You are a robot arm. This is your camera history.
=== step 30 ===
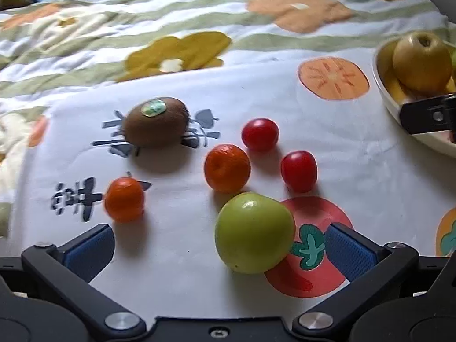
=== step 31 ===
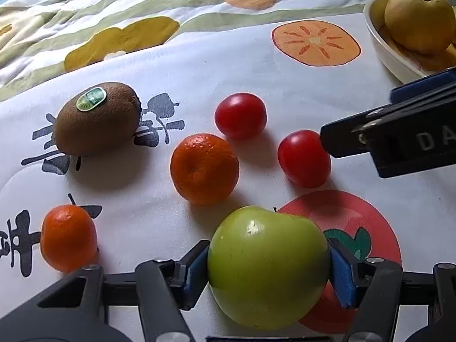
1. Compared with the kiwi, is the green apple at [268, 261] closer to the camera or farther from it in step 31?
Closer.
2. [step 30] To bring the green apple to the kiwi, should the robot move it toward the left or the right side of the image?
Left.
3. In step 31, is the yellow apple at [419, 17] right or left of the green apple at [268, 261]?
Right.
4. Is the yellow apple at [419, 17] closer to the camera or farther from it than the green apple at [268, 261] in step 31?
Farther.
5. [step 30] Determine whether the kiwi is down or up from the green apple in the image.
Up.
